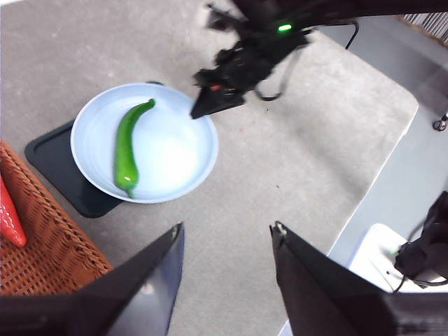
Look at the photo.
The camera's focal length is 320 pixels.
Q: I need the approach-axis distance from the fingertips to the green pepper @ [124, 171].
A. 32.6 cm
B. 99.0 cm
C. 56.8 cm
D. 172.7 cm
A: A
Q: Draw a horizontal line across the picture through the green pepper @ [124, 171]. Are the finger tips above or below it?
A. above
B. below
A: B
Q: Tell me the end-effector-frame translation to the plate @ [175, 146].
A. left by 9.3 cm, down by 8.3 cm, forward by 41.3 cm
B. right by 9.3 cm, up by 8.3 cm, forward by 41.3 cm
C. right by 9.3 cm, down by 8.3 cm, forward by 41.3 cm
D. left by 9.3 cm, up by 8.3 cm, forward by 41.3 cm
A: A
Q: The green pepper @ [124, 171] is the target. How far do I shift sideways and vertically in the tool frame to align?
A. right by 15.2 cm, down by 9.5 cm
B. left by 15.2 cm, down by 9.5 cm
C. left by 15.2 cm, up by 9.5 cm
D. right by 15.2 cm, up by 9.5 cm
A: B
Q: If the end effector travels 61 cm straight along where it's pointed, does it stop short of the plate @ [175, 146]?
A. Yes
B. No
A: B
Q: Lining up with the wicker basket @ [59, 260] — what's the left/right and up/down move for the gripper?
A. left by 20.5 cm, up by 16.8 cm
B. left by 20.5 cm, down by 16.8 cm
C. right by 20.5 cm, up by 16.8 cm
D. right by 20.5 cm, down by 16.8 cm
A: B
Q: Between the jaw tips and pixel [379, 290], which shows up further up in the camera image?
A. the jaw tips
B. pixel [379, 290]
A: A
